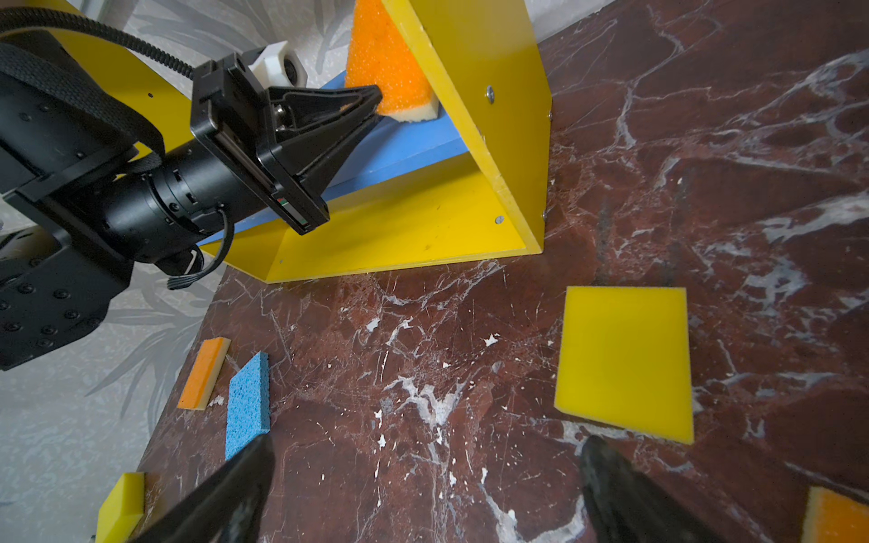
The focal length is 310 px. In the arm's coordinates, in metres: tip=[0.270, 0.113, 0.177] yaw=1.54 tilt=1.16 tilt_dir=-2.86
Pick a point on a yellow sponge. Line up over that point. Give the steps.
Yellow sponge: pixel (625, 363)
Spot straight below the gripper: (560, 472)
Error right in the image ≈ 0.060 m
Error up in the image ≈ 0.054 m
Image right, in the arm's axes = (cos(yaw), sin(yaw)) = (cos(1.54), sin(1.54)) = (0.031, 1.000)
Image up, in the arm's axes = (-sin(yaw), cos(yaw)) = (-1.000, 0.031)
Move = error right × image right + error up × image up = 0.060 × (0.031, 1.000) + 0.054 × (-1.000, 0.031) = (-0.052, 0.062) m
New position = tip + move = (0.270, 0.113) + (-0.052, 0.062) = (0.218, 0.175) m
Distance to move = √((-0.052)² + 0.062²) = 0.081 m
Lined up to begin with (within 0.02 m)? 0.081 ≥ 0.02, so no
